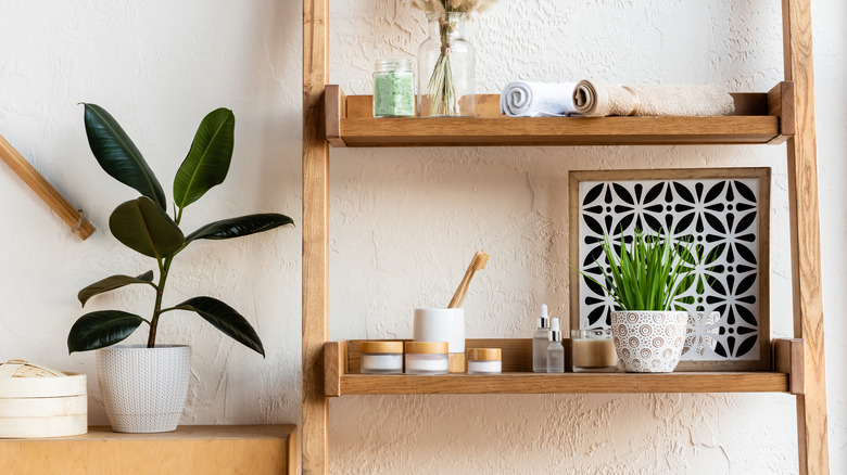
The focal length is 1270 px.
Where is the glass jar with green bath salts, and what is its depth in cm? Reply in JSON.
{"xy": [394, 89], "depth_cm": 198.0}
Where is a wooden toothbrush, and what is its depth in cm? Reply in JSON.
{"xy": [468, 275], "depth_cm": 205.5}
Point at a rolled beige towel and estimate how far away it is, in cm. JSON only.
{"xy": [650, 100], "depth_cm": 197.0}
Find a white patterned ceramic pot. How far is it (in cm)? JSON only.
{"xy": [143, 386], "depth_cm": 197.3}
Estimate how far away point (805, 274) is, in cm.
198.6
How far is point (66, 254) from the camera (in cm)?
214.6
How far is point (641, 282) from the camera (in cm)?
198.1
